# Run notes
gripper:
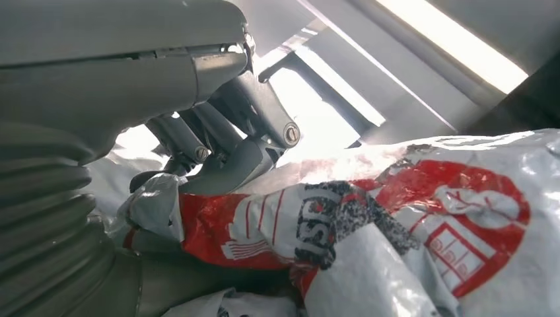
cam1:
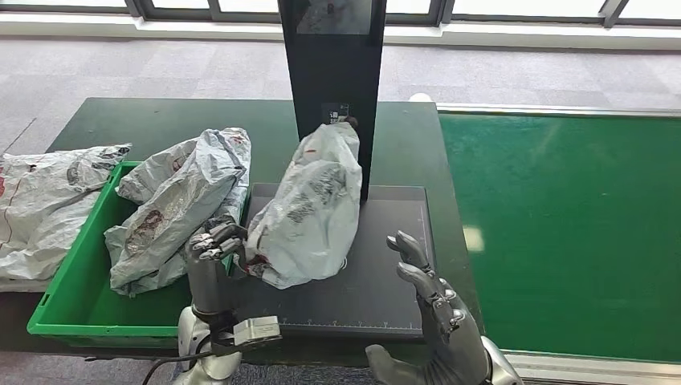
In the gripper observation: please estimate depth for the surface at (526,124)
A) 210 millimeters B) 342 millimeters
B
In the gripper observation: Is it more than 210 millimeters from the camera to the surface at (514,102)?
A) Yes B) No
A
